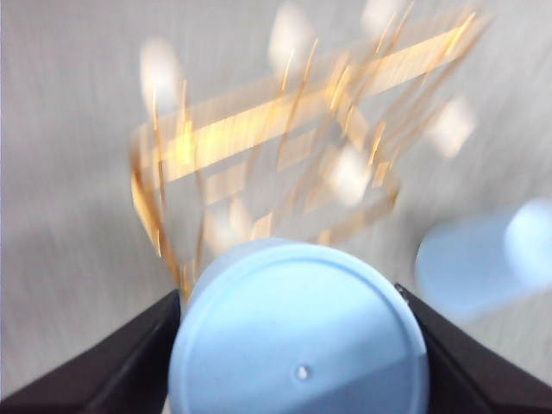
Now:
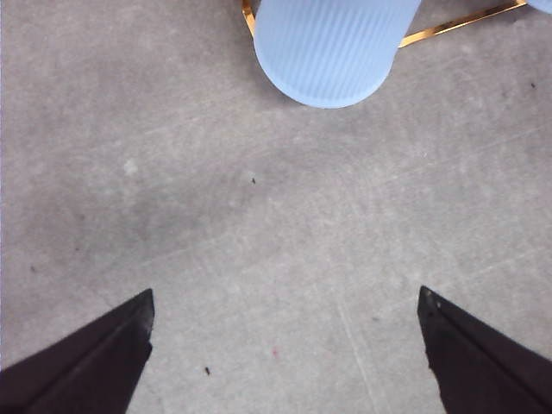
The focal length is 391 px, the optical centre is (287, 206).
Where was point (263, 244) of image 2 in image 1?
out of view
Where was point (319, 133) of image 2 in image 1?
hidden
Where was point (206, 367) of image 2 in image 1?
out of view
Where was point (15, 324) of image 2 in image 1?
out of view
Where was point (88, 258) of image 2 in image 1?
out of view
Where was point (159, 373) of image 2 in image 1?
out of view
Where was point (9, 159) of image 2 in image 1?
out of view
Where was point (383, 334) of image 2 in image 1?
out of view
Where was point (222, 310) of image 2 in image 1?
out of view
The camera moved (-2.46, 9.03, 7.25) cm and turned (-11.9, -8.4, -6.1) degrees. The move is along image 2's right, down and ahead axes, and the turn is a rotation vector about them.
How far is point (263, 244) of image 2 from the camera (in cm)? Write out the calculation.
Same point in image 1: out of view, so can't triangulate
Estimated depth ≈ 26.2 cm
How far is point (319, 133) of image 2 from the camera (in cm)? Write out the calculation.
Same point in image 1: hidden, so can't triangulate
Estimated depth ≈ 27.5 cm
